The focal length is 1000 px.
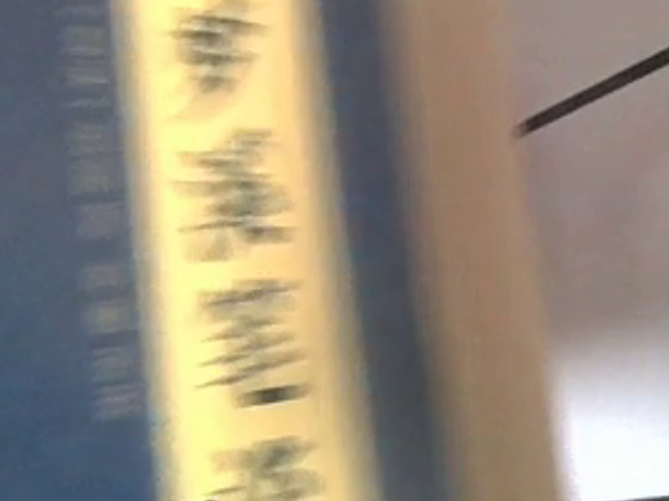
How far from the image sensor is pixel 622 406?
23.3 cm

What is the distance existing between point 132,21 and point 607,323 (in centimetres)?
14.6

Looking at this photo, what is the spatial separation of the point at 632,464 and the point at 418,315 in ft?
0.467

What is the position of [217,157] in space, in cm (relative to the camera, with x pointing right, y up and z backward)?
(-1.4, 1.2, -12.7)

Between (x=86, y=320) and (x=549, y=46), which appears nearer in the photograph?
(x=86, y=320)

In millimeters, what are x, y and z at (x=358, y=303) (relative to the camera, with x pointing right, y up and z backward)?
(3, -6, -114)

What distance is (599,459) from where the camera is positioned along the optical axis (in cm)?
23.9

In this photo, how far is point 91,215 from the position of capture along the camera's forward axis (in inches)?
5.58

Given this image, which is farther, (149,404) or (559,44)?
(559,44)

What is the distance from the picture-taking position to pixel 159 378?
133 millimetres

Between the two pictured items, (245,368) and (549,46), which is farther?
(549,46)

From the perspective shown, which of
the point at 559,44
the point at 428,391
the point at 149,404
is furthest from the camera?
the point at 559,44

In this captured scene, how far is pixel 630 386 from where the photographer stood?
9.12 inches

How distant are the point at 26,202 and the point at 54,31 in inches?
0.96

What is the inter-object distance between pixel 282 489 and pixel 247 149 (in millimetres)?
40

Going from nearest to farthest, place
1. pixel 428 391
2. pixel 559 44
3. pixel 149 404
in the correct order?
pixel 428 391 < pixel 149 404 < pixel 559 44

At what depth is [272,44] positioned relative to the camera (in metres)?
0.121

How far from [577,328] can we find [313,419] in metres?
0.142

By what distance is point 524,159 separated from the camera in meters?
0.261

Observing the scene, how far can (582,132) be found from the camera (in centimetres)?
24.4

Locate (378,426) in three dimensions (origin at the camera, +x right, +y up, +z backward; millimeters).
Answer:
(5, -20, -113)

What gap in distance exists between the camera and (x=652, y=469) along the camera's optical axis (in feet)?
0.741

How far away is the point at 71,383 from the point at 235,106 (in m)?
0.046
